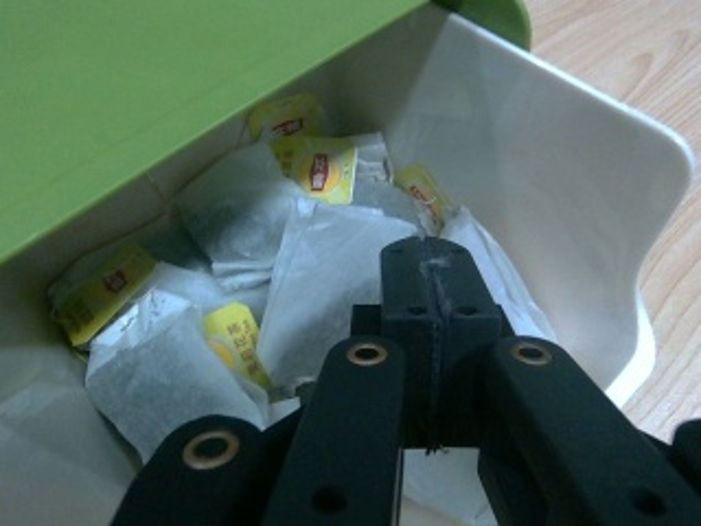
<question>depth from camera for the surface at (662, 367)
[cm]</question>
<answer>18.6cm.</answer>
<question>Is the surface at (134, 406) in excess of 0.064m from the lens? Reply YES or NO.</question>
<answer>YES.</answer>
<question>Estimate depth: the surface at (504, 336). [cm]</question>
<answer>8.3cm.</answer>
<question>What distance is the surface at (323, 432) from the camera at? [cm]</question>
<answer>5.9cm.</answer>
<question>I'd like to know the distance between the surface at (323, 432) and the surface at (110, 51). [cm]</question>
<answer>10.0cm.</answer>
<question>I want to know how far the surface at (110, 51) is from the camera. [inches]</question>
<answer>4.3in.</answer>
